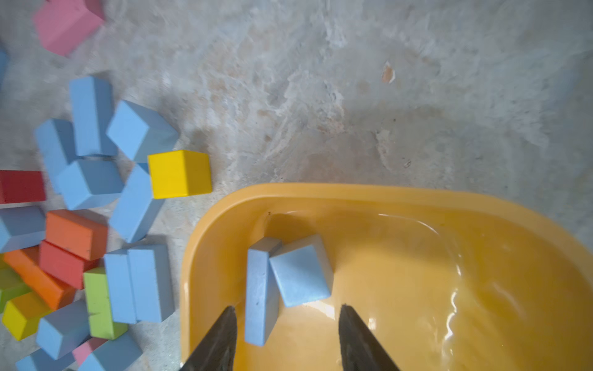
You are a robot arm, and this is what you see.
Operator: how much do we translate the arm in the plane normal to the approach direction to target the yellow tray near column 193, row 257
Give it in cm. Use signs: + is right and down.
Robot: -5, -2
